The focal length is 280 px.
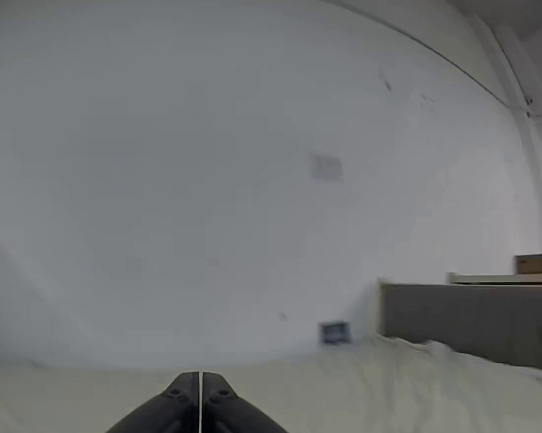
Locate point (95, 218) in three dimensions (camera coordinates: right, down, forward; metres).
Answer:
(-0.812, -0.009, 1.134)

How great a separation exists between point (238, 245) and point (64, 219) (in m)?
0.867

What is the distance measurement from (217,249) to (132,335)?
57.9 cm

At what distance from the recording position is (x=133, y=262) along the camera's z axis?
115.6cm

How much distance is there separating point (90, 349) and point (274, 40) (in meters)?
2.220

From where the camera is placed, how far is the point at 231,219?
4.508 feet

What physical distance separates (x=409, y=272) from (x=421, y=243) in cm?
25.8

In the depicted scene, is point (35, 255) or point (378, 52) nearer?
point (35, 255)

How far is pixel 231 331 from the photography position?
1.242 metres

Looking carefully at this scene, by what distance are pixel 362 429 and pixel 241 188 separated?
117.5 centimetres

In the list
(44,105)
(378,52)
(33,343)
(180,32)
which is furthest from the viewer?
(378,52)

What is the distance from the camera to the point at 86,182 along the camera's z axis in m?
1.153

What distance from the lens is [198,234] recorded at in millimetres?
1298

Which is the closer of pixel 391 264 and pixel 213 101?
pixel 213 101

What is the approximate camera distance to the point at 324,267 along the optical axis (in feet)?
4.940

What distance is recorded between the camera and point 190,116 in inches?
56.03

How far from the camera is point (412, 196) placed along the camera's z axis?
1.920m

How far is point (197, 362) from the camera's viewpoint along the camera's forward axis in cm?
114.3

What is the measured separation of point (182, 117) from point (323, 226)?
971mm

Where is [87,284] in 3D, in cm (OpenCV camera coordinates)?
(-82.7, 29.6, 105.1)

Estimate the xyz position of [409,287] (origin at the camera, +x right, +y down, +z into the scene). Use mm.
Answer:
(711, 327, 1297)

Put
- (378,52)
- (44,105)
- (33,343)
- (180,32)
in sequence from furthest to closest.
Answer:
1. (378,52)
2. (180,32)
3. (44,105)
4. (33,343)
